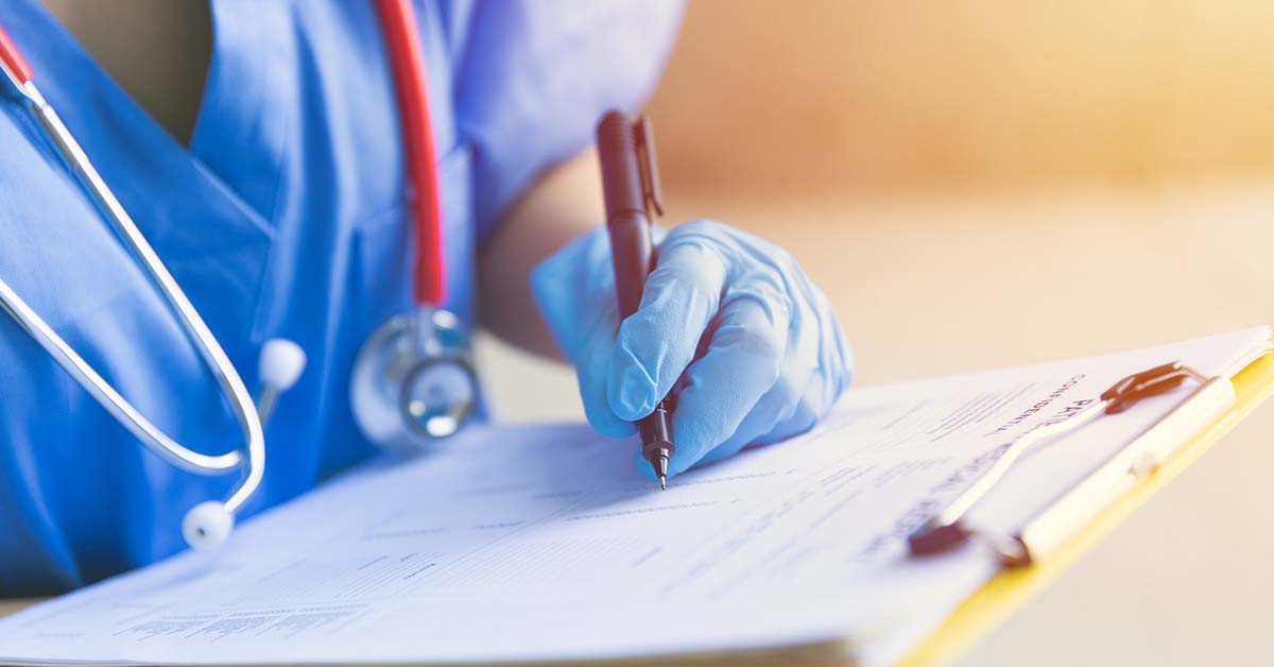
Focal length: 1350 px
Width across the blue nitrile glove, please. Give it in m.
Around 0.106 m
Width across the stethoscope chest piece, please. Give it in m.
Around 0.051 m
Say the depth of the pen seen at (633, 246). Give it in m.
Around 0.470 m
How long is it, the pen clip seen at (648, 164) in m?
Around 0.036 m
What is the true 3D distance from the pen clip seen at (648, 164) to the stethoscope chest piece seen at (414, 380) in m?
Around 0.128 m
